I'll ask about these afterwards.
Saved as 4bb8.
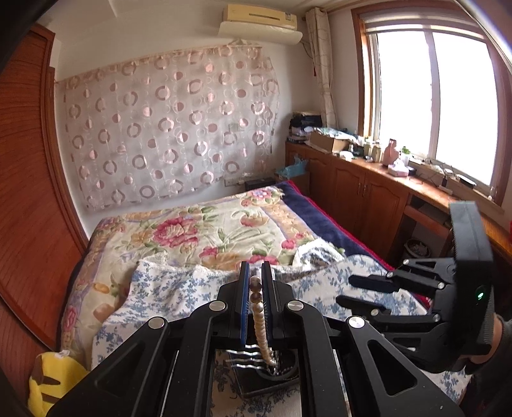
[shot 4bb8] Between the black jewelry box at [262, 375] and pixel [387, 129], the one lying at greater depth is pixel [387, 129].
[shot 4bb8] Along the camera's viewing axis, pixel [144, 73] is 4.1 feet out.
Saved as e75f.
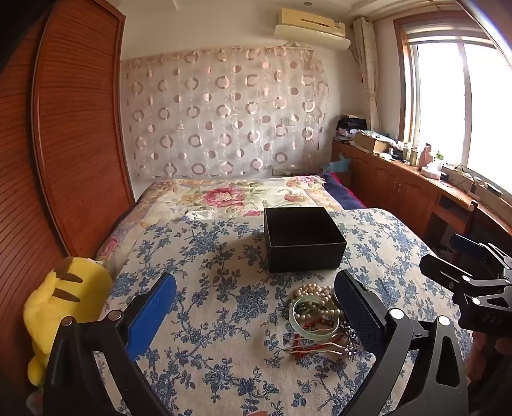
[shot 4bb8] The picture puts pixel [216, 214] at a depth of 4.0 feet.
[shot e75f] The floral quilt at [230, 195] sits 4.3 feet from the camera.
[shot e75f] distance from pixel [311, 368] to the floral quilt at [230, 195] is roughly 3.9 feet
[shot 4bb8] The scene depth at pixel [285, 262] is 2.7 feet.
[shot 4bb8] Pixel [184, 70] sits 4.5 feet from the camera.
